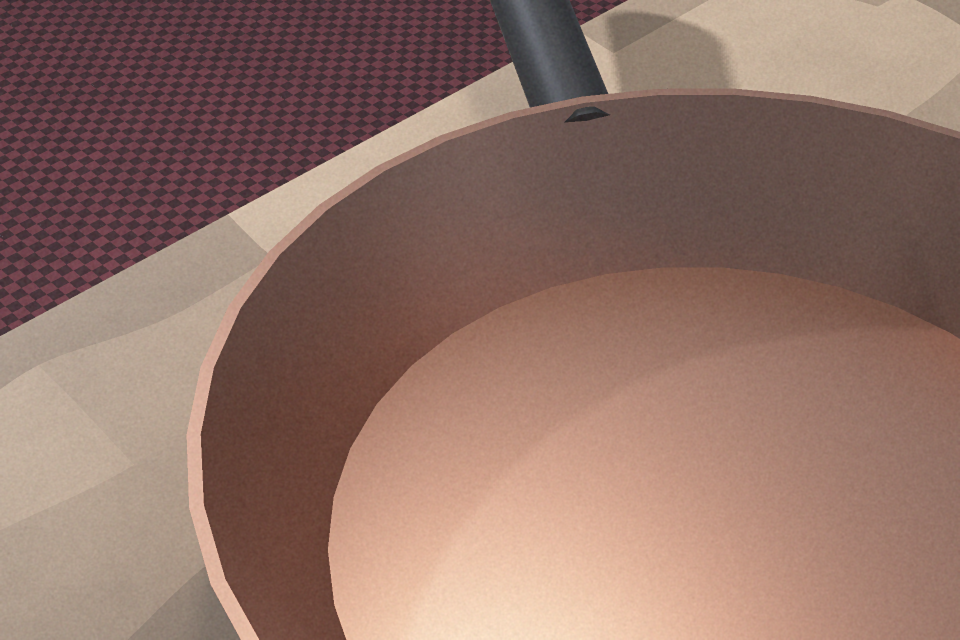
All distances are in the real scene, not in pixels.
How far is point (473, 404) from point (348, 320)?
0.038 metres

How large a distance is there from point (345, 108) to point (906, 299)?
1.317 meters

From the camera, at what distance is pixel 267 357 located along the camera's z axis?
14.88 inches

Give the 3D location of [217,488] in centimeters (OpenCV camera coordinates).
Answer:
(-5.5, 3.5, 33.9)

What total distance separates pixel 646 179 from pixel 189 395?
136 mm

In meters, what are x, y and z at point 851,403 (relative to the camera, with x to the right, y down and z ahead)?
(0.094, 0.021, 0.406)

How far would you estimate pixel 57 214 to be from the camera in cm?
157.7

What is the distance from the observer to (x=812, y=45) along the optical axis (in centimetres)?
53.5

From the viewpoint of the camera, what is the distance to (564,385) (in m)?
0.412

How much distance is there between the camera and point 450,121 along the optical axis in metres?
0.506

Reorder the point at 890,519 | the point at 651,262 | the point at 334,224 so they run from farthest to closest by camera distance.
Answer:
1. the point at 651,262
2. the point at 334,224
3. the point at 890,519

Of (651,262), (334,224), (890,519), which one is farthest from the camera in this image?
(651,262)

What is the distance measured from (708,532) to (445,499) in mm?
63

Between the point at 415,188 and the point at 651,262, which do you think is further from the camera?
the point at 651,262

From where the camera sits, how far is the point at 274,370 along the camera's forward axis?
37.9 centimetres

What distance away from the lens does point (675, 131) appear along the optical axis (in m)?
0.438

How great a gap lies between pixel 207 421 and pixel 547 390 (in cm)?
9.8

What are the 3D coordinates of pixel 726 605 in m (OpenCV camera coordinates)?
(0.055, 0.064, 0.359)

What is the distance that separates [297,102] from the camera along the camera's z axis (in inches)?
67.45

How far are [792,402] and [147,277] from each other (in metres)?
0.181

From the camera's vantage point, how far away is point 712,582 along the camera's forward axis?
364mm

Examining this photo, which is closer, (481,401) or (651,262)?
(481,401)

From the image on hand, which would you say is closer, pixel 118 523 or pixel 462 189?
pixel 118 523
